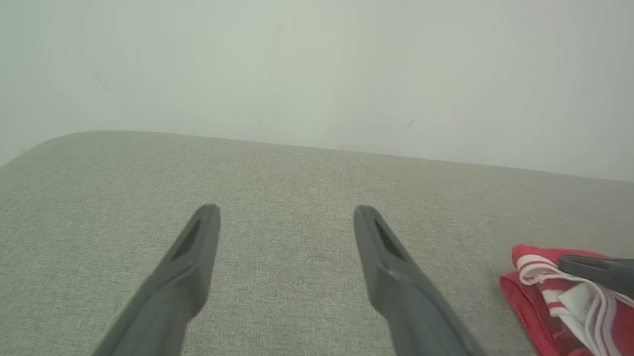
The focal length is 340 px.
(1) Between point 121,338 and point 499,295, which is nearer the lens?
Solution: point 121,338
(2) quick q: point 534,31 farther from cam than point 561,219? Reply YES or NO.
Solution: YES
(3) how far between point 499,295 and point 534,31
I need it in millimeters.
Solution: 543
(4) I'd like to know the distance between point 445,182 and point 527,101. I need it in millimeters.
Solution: 376
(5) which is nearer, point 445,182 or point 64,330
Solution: point 64,330
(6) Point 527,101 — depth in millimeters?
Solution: 676
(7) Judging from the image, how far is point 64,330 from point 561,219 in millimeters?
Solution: 465
